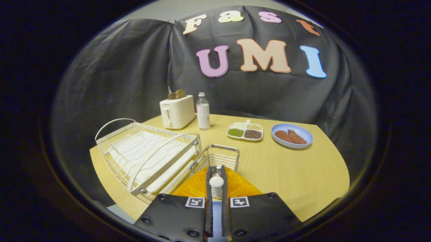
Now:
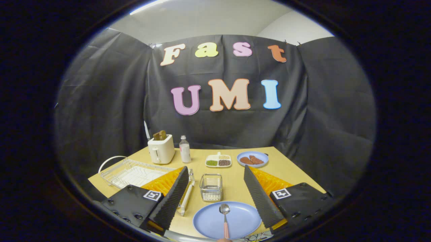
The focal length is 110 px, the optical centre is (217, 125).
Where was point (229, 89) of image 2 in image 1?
[263, 49]
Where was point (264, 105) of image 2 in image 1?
[307, 71]
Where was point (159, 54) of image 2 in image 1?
[181, 25]
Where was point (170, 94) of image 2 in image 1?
[196, 57]
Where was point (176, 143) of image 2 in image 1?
hidden
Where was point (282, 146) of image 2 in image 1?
[326, 127]
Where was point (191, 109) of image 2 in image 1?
[219, 70]
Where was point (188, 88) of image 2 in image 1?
[215, 48]
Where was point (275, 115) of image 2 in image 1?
[321, 86]
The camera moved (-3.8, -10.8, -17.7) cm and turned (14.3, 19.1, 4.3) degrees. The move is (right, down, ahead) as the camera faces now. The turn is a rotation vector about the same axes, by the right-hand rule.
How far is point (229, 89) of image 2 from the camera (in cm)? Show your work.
Match in image 1: (263, 49)
Lens distortion: too large to triangulate
Depth ≈ 93.5 cm
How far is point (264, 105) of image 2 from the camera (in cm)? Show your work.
Match in image 1: (307, 71)
Lens distortion: too large to triangulate
Depth ≈ 91.2 cm
